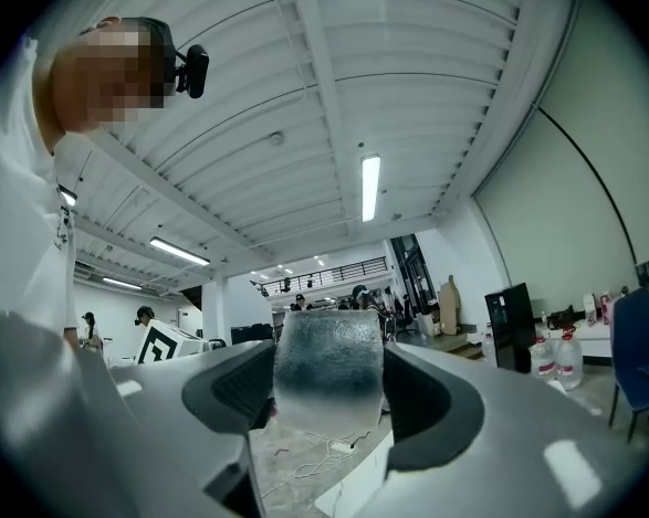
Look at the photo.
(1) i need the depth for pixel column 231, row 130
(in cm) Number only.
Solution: 124.1
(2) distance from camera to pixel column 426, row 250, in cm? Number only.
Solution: 439.5
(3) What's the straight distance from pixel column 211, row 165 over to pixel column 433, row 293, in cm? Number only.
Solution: 636.1
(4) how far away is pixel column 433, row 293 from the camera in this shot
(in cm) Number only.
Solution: 490.7
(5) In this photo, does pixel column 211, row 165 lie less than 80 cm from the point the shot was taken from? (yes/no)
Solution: No
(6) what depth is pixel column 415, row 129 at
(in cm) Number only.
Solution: 149.0
